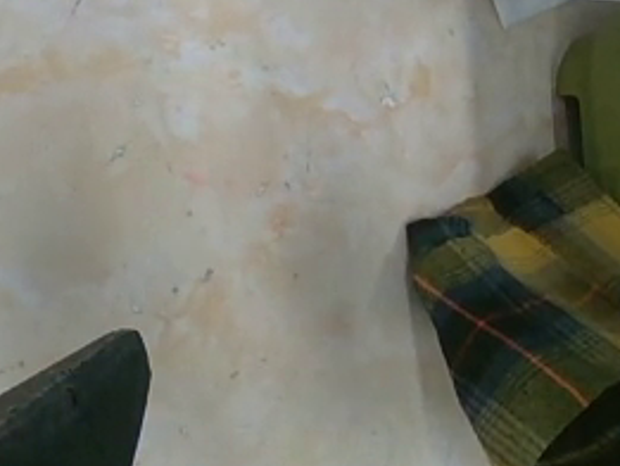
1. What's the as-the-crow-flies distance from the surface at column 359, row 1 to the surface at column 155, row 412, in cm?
About 20.2 cm.
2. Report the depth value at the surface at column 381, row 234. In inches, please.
Around 15.9 in.
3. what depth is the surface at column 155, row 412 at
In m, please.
Close to 0.324 m.
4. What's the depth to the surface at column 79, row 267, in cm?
Around 31.3 cm.
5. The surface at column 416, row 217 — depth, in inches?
Looks like 16.6 in.
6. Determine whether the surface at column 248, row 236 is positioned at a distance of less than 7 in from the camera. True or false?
False
